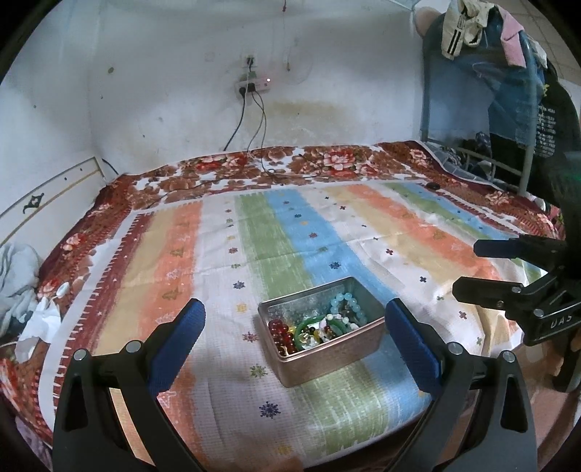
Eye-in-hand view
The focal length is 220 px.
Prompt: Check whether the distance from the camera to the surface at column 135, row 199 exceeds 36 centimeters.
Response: yes

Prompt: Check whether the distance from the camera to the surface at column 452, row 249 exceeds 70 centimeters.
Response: no

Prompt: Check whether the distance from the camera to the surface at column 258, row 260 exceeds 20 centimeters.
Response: yes

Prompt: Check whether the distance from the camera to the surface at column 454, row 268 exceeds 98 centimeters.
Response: no

